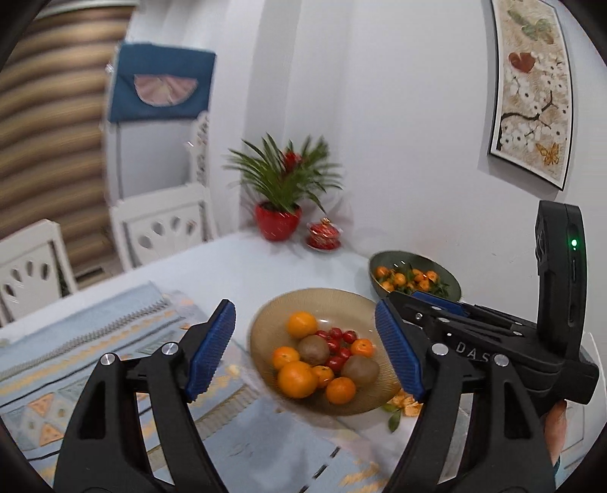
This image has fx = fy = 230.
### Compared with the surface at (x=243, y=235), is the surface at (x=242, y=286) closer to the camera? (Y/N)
Y

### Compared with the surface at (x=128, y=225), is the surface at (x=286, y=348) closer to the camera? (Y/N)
Y

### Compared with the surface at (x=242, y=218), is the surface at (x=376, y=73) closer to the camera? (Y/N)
Y

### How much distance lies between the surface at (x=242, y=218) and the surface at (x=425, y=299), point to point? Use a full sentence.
The estimated distance from the surface at (x=425, y=299) to the surface at (x=242, y=218) is 736 millimetres.

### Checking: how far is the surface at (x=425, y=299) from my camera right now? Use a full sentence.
The estimated depth of the surface at (x=425, y=299) from the camera is 183 millimetres.

